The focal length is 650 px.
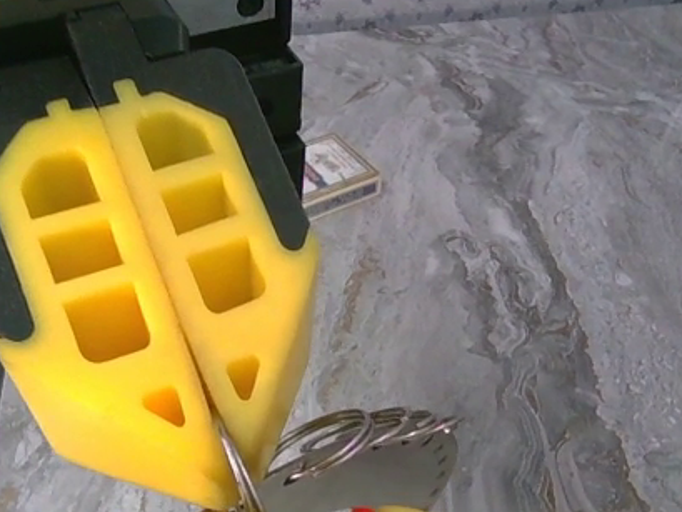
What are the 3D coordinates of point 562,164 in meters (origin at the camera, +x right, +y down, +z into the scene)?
(0.162, -0.067, 0.493)

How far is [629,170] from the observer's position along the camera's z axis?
490mm

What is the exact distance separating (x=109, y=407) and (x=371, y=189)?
377 millimetres

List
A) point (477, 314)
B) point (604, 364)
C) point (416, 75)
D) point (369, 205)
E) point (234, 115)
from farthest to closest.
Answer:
point (416, 75) → point (369, 205) → point (477, 314) → point (604, 364) → point (234, 115)

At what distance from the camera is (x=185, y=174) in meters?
0.103

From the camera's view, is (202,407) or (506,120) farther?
(506,120)

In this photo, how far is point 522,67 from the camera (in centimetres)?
59.8

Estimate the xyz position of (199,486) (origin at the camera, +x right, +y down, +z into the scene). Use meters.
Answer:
(-0.021, 0.033, 0.092)

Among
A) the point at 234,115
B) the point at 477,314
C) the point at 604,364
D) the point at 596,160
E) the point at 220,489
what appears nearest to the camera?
the point at 220,489

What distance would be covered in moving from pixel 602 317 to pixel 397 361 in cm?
12.5

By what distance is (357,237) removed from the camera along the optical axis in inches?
16.83

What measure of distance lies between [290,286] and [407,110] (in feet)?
1.509

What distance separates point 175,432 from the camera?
0.088 meters

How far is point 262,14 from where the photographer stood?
5.71 inches

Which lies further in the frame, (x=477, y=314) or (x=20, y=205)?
(x=477, y=314)

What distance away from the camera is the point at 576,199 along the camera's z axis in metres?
0.464

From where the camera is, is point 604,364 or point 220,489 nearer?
point 220,489

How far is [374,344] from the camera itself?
1.189 ft

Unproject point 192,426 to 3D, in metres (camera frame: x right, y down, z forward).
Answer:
(-0.021, 0.024, 0.089)

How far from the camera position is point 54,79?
110mm

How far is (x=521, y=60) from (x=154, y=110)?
22.00 inches

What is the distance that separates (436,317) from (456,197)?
0.373 feet

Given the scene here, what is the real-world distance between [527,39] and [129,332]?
2.028 feet
